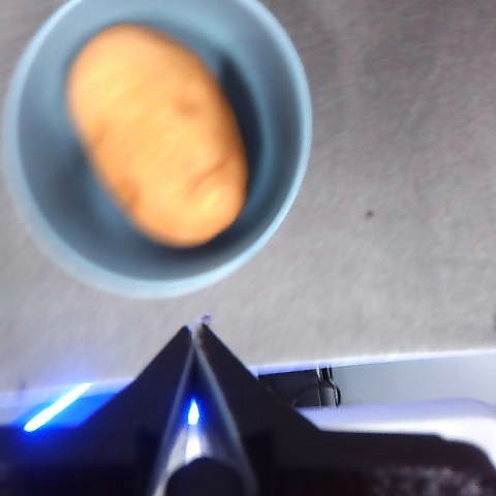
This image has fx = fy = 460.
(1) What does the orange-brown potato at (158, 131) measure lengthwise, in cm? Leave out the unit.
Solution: 9.4
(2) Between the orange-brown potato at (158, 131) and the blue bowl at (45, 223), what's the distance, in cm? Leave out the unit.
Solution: 6.2
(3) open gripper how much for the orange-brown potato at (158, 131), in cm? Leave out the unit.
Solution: 6.1
